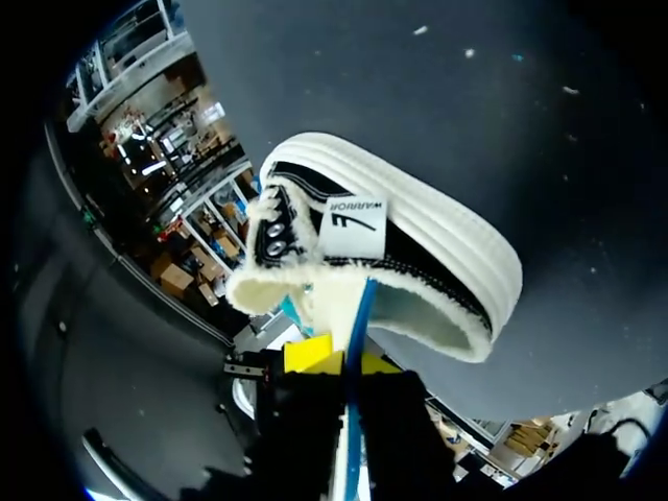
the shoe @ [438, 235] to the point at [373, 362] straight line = 2.7 inches
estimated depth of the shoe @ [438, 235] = 3.9 inches
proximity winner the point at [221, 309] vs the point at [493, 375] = the point at [493, 375]
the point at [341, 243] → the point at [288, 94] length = 6.0 inches
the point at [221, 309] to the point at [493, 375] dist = 165.4 inches
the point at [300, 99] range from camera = 5.5 inches
